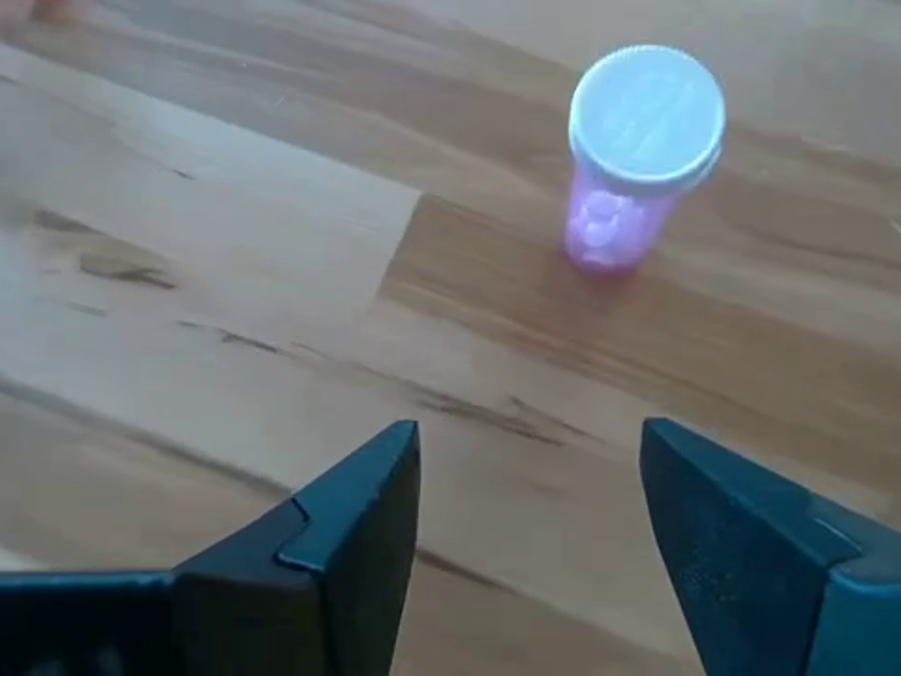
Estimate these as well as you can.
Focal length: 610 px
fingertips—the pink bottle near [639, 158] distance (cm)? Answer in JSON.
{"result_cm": 5.3}
